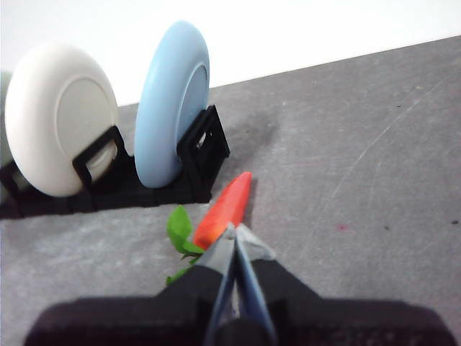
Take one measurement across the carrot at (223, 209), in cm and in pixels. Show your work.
Actual size: about 3.3 cm
Endpoints: (214, 202), (241, 222)
Apparent size = sqrt((241 - 214)^2 + (222 - 202)^2) = 34 px
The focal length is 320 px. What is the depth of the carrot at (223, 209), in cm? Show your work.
Distance = focal length * actual size / apparent size = 320 * 3.3 / 34 = 31.1 cm
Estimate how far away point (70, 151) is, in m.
0.40
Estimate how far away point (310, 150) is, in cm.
42.9
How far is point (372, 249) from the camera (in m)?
0.27
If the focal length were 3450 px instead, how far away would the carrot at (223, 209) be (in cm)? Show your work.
Distance = focal length * actual size / apparent size = 3450 * 3.3 / 34 = 334.9 cm
